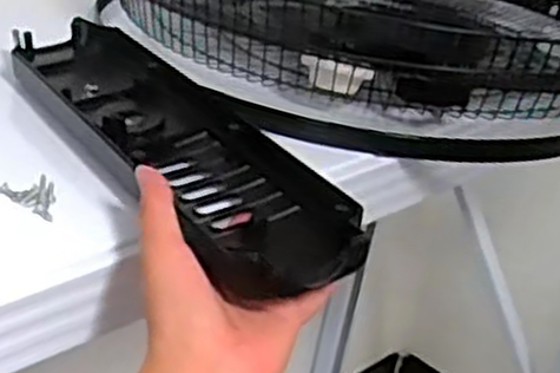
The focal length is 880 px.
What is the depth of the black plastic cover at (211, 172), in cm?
58.8
